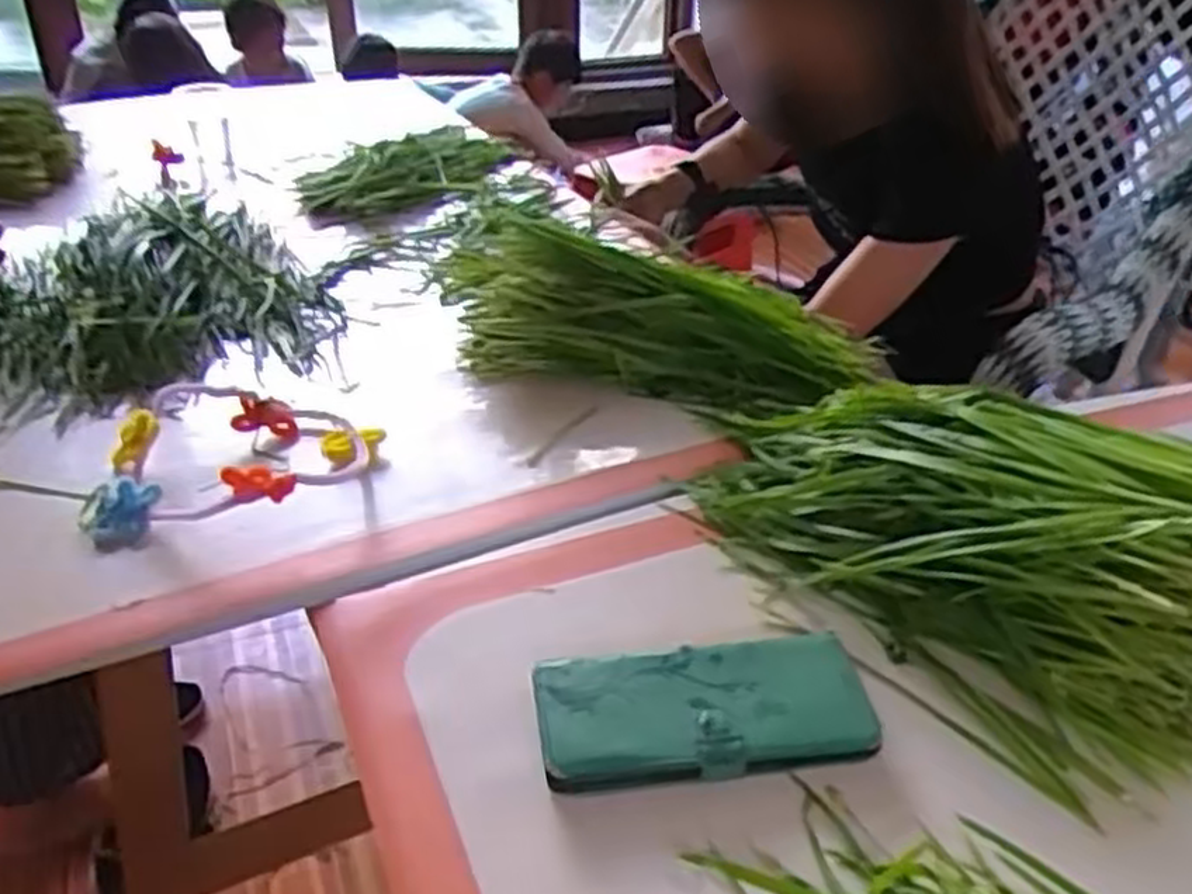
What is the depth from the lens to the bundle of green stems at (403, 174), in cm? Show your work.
Opposite edges: (298, 197), (512, 150)
Physical span across the line of sight ≈ 25.5 cm
Apparent span = √((512 − 298)² + (197 − 150)²) = 219 px
Focal length ≈ 1030 px
Depth = focal length × physical span / apparent span = 1030 × 25.5 / 219 = 119.9 cm
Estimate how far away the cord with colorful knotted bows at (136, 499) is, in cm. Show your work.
Opposite edges: (79, 526), (367, 439)
Physical span across the line of sight ≈ 20.0 cm
Apparent span = √((367 − 79)² + (526 − 439)²) = 301 px
Depth = focal length × physical span / apparent span = 1030 × 20.0 / 301 = 68.4 cm
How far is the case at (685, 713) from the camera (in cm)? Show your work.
Opposite edges: (538, 733), (869, 698)
Physical span across the line of sight ≈ 16.5 cm
Apparent span = √((869 − 538)² + (733 − 698)²) = 333 px
Depth = focal length × physical span / apparent span = 1030 × 16.5 / 333 = 51.0 cm
